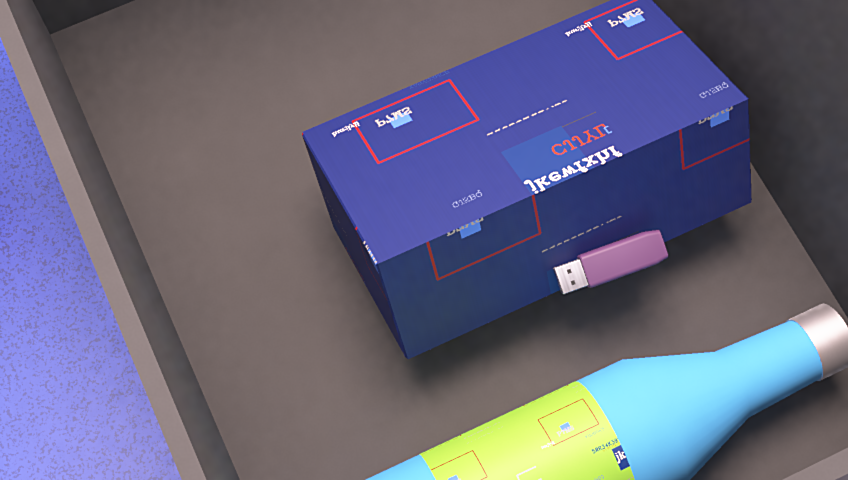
Operator: What's the camera depth reading for pixel (408, 13) in millimeters?
Robot: 739 mm
Operator: Give me the direct distance from the USB stick at (611, 261) to the box at (530, 166). Report lengths in millimeters.
Robot: 58 mm
Operator: Tell me the distance from the viewpoint to the USB stick at (611, 261). Report lengths in millimeters.
Robot: 624 mm
Operator: Where along the depth axis is pixel (163, 39), counting from the camera in millimeters?
Robot: 736 mm
